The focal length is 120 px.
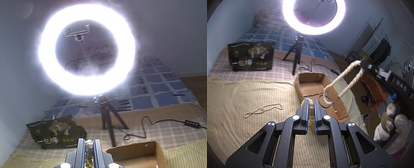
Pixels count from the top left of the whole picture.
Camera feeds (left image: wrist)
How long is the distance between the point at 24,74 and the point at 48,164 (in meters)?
0.604

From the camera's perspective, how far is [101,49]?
1.106 m

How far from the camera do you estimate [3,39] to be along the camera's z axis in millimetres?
562

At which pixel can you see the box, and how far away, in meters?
(144, 151), 0.330 meters

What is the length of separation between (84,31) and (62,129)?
0.357 m

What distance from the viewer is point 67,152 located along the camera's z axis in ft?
1.398

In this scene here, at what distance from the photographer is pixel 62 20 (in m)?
0.282

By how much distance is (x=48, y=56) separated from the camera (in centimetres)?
33.1

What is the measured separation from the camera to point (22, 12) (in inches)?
29.42

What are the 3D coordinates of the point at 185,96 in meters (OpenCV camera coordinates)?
(0.477, 0.042, 0.600)

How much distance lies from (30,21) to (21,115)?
78.8 cm

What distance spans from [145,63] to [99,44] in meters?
0.572

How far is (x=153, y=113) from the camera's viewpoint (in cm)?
52.3

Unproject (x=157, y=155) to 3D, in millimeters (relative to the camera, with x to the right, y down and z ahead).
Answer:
(171, 201, 301)

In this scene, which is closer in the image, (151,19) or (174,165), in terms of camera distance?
(174,165)

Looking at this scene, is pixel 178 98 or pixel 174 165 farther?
pixel 178 98

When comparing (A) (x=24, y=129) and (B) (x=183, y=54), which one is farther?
(B) (x=183, y=54)

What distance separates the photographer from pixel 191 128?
376 millimetres
